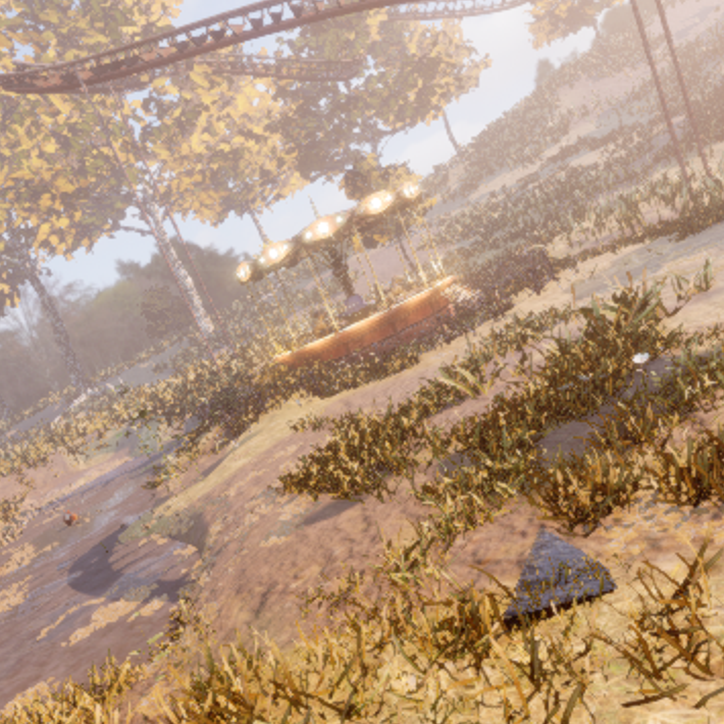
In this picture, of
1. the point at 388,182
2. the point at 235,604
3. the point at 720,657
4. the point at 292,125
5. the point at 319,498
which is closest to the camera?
the point at 720,657

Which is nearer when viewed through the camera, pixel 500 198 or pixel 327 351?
pixel 327 351

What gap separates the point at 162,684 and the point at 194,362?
43.3m

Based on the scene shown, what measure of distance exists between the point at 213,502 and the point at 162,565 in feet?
5.74

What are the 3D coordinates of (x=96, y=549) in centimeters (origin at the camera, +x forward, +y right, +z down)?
(1499, -659, 464)

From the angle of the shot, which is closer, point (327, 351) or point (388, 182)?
point (327, 351)

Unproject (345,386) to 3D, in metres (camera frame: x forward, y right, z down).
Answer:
(19.58, -0.59, 0.83)

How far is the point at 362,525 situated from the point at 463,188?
58904 mm

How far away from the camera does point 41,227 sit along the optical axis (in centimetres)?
5580

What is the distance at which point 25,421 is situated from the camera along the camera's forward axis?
2577 inches

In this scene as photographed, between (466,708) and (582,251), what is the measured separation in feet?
79.1

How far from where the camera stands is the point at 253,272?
25.0 meters

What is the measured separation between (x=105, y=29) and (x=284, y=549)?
56.2m

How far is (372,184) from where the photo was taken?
138 ft

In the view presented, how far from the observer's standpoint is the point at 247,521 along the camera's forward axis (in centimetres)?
1029

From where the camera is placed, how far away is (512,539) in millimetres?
6146

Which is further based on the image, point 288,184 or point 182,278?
point 288,184

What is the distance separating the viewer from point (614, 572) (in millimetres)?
4997

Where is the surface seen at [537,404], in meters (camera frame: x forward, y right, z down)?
(9.11, 2.29, 0.64)

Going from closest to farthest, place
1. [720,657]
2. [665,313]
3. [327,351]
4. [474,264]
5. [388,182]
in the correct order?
1. [720,657]
2. [665,313]
3. [327,351]
4. [474,264]
5. [388,182]

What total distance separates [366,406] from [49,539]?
11.4 metres

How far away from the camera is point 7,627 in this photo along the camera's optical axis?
1165 cm

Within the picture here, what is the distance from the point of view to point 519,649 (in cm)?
435
